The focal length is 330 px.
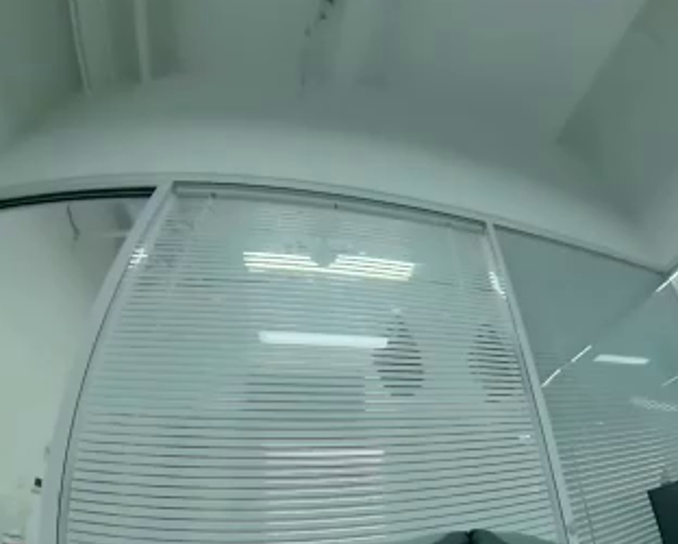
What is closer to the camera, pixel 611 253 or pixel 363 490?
pixel 363 490

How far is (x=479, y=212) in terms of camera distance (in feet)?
4.500

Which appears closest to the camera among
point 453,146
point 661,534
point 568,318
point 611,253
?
point 661,534

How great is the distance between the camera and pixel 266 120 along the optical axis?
66.50 inches

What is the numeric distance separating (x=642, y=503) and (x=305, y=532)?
107.3cm

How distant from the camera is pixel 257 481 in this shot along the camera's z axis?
71.0 cm

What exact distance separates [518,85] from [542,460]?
2108 millimetres

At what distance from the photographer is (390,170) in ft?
4.916

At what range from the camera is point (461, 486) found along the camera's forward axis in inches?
26.77

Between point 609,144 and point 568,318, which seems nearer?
point 568,318

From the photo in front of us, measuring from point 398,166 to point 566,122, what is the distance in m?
1.297

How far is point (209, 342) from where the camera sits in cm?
95.6

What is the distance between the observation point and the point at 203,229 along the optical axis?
124.2 cm

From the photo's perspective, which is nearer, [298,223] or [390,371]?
[390,371]

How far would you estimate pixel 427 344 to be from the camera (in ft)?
3.181

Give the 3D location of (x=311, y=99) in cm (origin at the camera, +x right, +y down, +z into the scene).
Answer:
(-18.8, -94.2, 189.0)

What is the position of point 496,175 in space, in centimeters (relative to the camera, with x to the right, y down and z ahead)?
(77.1, -54.5, 161.9)

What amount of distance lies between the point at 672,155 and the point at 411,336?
211.2 cm

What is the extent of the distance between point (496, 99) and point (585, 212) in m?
0.909

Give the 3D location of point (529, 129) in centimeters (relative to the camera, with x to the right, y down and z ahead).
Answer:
(114.4, -101.7, 194.7)

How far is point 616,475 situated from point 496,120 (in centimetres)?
213.3

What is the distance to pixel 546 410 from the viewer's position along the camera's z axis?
80.6 cm

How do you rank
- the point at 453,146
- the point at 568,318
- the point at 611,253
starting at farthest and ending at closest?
the point at 453,146
the point at 611,253
the point at 568,318
